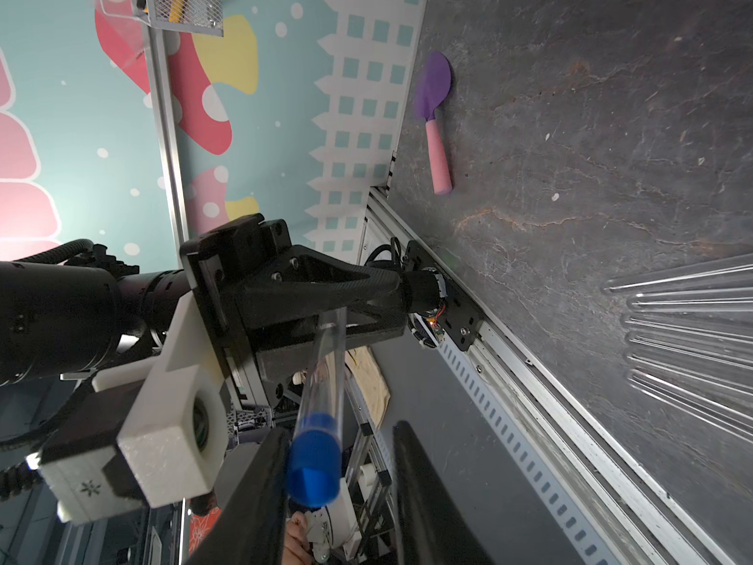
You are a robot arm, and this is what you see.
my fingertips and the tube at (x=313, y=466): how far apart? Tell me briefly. 1.4 centimeters away.
